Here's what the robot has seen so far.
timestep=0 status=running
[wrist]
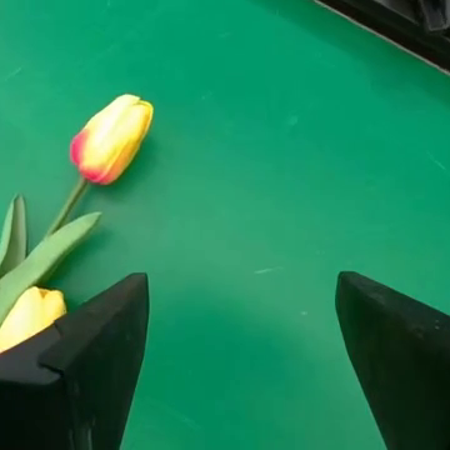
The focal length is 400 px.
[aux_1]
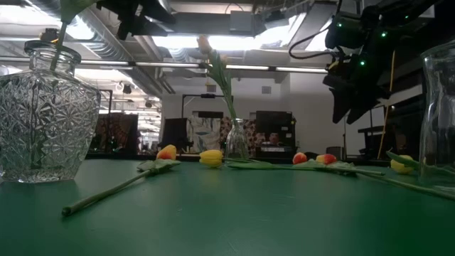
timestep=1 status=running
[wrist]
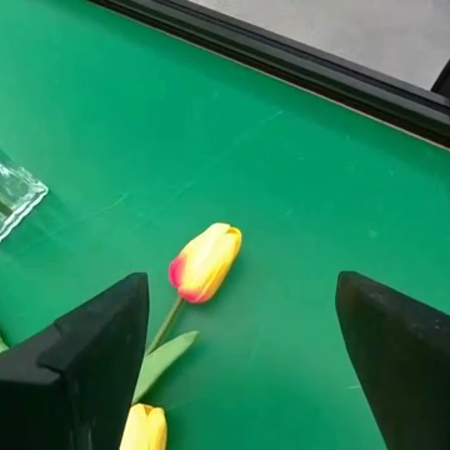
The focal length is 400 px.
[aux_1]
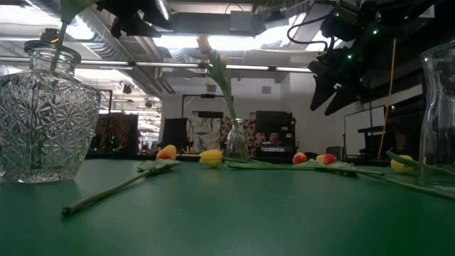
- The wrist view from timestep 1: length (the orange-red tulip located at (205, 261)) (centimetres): 5.0
